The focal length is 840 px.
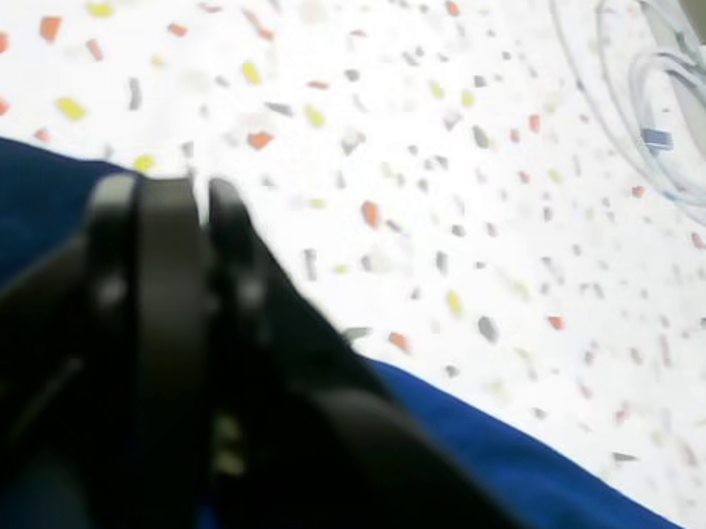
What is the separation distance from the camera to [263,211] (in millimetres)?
344

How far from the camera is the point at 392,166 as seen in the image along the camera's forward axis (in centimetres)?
41.4

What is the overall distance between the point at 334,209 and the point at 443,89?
0.12 m

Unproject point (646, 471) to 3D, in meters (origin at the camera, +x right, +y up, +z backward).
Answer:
(0.147, -0.108, -0.477)

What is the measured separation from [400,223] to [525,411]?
0.11m

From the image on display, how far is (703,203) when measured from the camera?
0.63m

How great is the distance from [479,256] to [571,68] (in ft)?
0.63

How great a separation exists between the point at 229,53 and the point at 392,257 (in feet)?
0.38

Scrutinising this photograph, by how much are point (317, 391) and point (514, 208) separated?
405 millimetres

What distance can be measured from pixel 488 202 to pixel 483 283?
0.163ft

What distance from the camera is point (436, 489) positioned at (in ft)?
0.23

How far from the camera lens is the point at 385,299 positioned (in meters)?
0.38

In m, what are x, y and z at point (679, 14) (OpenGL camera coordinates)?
(0.241, 0.191, -0.716)

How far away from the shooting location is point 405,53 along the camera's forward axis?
0.45 meters

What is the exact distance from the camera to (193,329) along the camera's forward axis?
91 millimetres

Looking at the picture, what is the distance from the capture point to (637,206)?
1.862 feet

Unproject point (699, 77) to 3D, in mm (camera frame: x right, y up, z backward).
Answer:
(249, 139, -699)

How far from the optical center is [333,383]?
0.268ft
